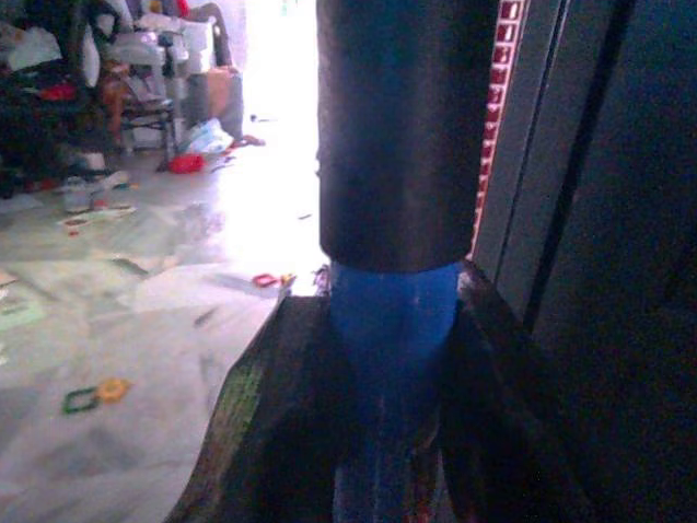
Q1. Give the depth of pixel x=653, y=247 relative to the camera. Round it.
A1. Approximately 19 inches.

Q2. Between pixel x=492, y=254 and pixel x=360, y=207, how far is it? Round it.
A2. Approximately 21 inches.

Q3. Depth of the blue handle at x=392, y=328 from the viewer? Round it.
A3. Approximately 3 inches.

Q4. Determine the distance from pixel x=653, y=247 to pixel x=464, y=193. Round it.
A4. Approximately 21 inches.

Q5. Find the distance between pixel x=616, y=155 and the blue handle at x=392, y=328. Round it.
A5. Approximately 20 inches.

